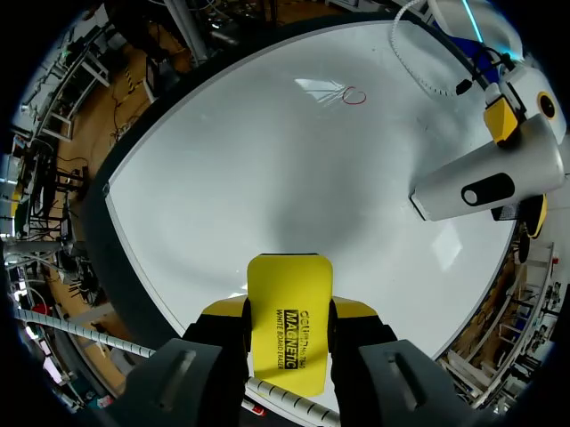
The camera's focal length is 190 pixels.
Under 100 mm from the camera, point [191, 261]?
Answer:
No.
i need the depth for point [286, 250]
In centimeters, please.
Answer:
I'd say 19.1 cm.
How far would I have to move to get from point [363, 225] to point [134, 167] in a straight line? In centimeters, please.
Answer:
About 31.7 cm apart.
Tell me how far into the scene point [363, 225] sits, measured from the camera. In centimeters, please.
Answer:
Somewhere near 19.2 cm.
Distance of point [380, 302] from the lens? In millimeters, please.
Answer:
It's about 188 mm away.
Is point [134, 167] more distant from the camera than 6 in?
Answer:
Yes.
